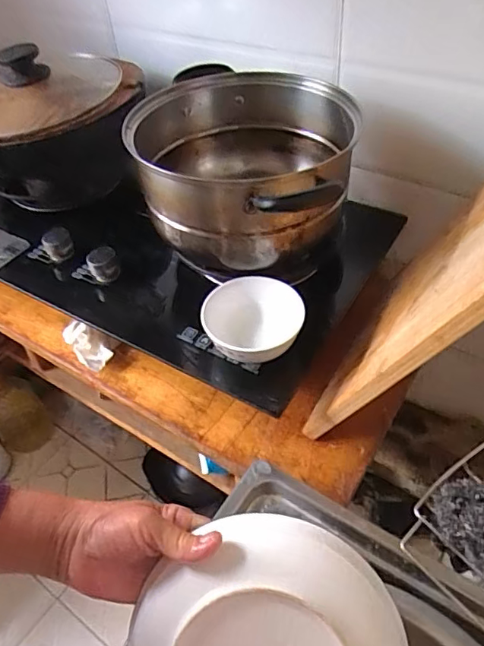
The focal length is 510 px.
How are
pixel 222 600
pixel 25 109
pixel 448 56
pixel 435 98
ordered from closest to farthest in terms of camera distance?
pixel 222 600
pixel 448 56
pixel 435 98
pixel 25 109

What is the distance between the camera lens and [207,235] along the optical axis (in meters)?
0.548

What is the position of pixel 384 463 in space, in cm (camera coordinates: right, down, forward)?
(27.4, 26.5, 100.5)

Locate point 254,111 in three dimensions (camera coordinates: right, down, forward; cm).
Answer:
(1.7, -28.8, 67.7)

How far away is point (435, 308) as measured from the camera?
1.488ft

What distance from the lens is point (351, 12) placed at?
0.685m

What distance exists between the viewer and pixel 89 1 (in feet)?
2.739

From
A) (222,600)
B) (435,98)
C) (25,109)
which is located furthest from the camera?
(25,109)

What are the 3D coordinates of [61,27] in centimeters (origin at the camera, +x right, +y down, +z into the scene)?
(-33.0, -54.2, 90.3)

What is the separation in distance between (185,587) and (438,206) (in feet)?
1.919

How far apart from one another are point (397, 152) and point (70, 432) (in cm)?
112.4

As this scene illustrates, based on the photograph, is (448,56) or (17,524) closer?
(17,524)

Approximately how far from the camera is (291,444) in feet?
2.053

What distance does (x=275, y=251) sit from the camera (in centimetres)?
56.8

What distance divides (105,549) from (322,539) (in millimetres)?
154

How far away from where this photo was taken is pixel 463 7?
504 mm

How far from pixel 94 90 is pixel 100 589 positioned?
0.657m

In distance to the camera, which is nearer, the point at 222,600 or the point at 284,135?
the point at 222,600

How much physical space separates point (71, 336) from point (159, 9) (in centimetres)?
66.0

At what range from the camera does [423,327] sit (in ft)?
1.470

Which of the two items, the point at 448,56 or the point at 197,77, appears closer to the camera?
the point at 448,56

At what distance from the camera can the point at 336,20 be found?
72.4 centimetres

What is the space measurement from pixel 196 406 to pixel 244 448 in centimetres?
8.6
